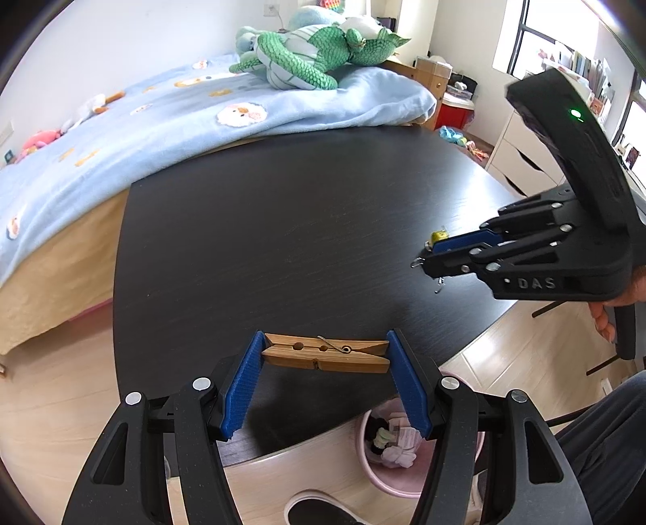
Input: What's the straight distance from the black table near (306, 225) over to the wooden clothespin near (325, 355)? Tell me briefly.
Output: The distance is about 16.3cm.
Input: What is the Euclidean distance between the surface at (343, 298) and the surface at (475, 334)? Tell me briefly.
Output: That's roughly 12.3cm.
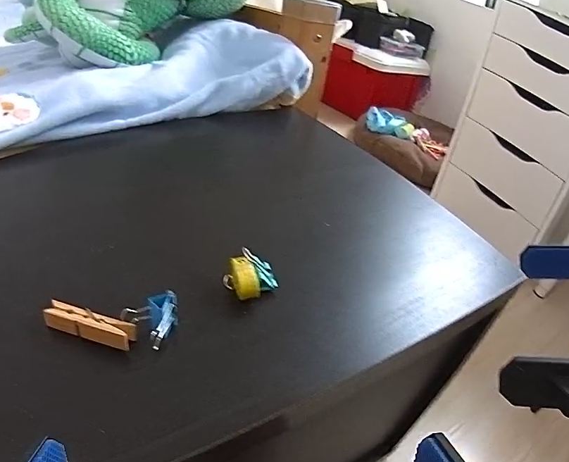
Input: What's the straight distance from the surface at (15, 420) over to the bench near (25, 241)? Tell me briefly.
Output: The distance is about 16.3cm.
Input: What is the Euclidean distance between the surface at (332, 122) and the surface at (476, 92)? Tell me briefly.
Output: That's roughly 73.0cm.
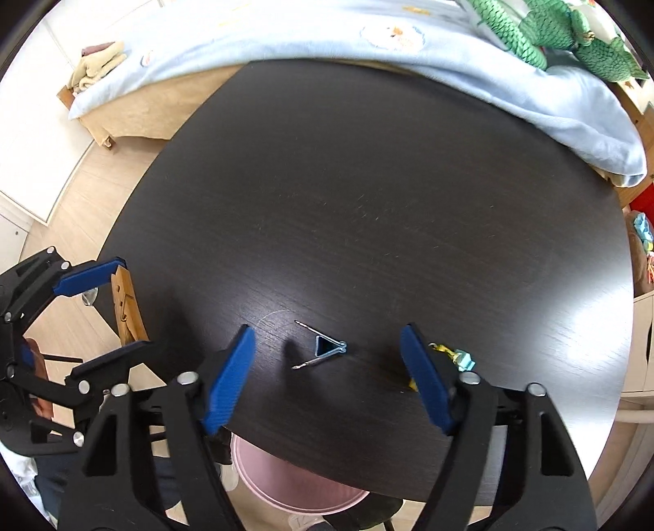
Input: What's the straight distance from the clothespin near (127, 302) over to the blue binder clip near (327, 349)? Tell me briefly.
Output: The distance is about 12.5cm.
Input: What is the Euclidean distance between the light blue clip near (464, 362) and the surface at (118, 228)? Tell me briefly.
Output: That's roughly 32.5cm.
